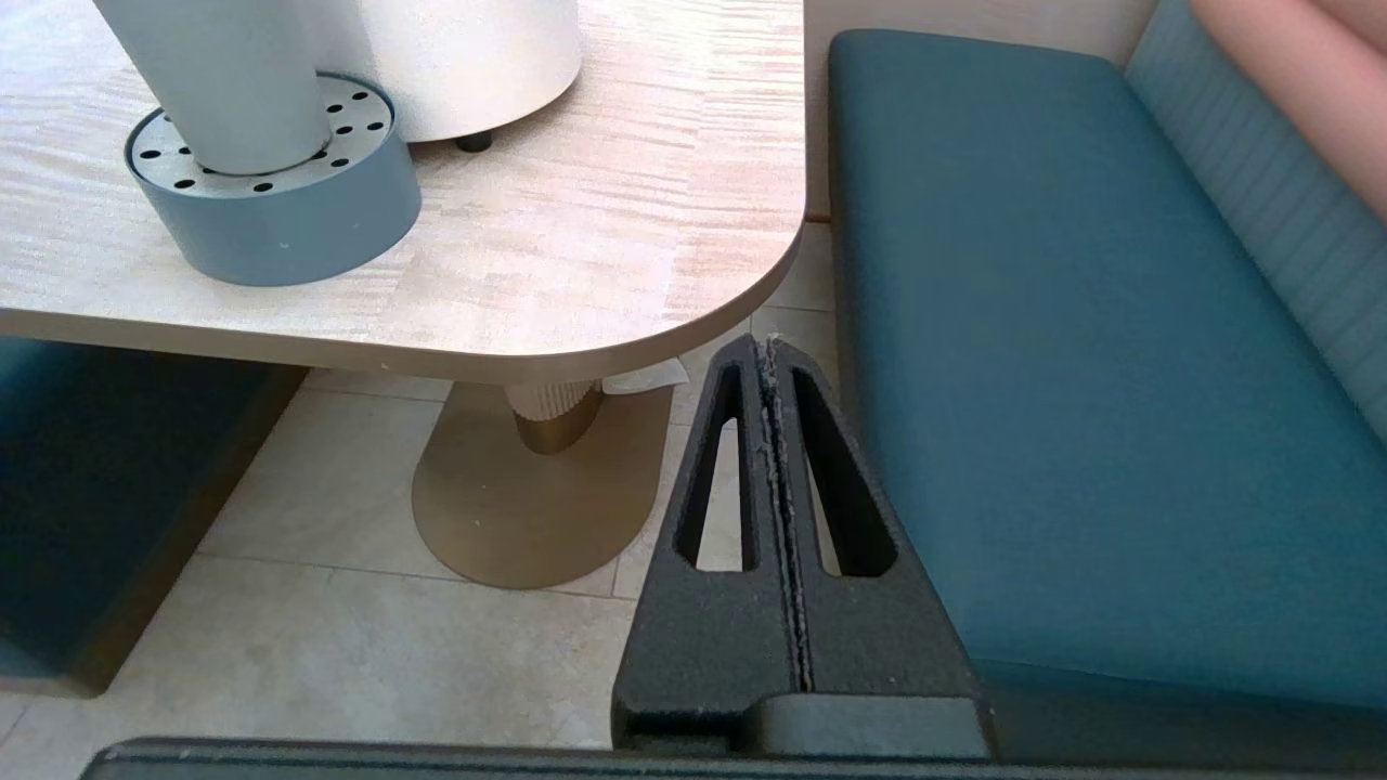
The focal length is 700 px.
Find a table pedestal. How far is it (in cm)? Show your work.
Pixel: (536, 475)
Edges: (415, 475), (656, 492)
Apparent size = √((656 - 415)² + (492 - 475)²) = 242 px
Actual size ≈ 38.6 cm
Distance from the camera = focal length · actual size / apparent size = 700 · 38.6 / 242 = 111.7 cm
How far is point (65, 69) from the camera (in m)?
0.441
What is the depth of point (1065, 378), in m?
0.691
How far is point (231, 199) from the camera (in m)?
0.294
